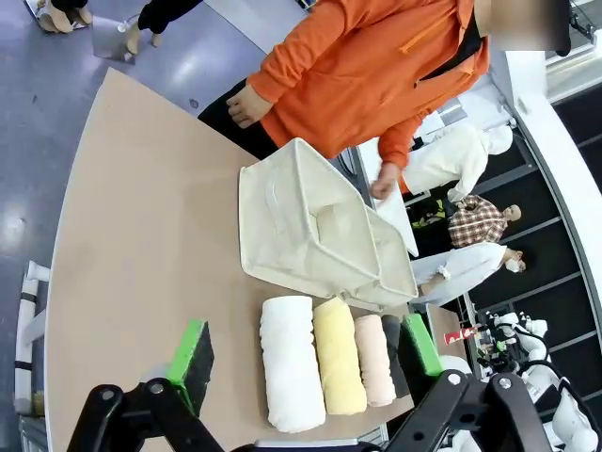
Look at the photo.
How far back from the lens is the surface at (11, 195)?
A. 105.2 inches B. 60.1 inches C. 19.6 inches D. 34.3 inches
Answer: D
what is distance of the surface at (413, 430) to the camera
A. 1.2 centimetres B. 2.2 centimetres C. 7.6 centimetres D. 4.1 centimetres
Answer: C
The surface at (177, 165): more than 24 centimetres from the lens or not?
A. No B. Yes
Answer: B
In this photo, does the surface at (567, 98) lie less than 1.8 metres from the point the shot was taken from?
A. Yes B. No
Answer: B
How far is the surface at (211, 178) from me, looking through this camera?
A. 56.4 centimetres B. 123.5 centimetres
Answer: A
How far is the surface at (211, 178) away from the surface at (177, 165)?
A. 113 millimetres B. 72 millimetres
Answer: B
